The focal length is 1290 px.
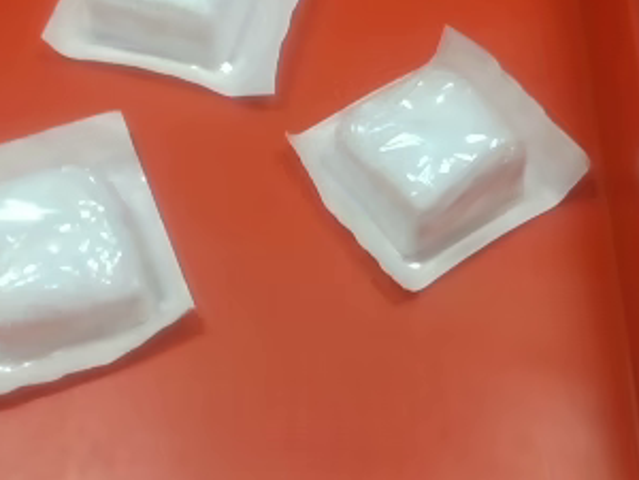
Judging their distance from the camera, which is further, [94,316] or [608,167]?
[608,167]

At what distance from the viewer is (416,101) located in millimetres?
424

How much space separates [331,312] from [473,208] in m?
0.058

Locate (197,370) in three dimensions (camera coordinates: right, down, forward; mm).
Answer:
(-39, 41, 412)

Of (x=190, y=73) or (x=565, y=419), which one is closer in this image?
(x=565, y=419)

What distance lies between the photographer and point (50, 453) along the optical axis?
400 millimetres

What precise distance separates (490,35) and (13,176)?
175 millimetres

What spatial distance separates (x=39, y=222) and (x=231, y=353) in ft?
0.233

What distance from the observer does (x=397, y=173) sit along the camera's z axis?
412 millimetres

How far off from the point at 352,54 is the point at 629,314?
0.455 ft

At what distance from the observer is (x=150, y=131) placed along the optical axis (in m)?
0.455

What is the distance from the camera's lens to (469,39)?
445 millimetres

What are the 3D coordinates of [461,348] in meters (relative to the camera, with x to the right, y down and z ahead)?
(0.045, 0.035, 0.414)

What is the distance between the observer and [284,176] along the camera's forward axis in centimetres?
44.6

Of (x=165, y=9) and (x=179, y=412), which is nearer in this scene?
(x=179, y=412)

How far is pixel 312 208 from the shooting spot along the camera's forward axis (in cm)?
44.0

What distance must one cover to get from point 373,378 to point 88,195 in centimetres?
10.6

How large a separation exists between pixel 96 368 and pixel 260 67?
4.81 inches

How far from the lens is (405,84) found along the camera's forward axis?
432 mm

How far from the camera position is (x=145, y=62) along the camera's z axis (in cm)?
46.5

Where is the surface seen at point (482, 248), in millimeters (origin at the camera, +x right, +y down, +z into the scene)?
(54, 3, 428)
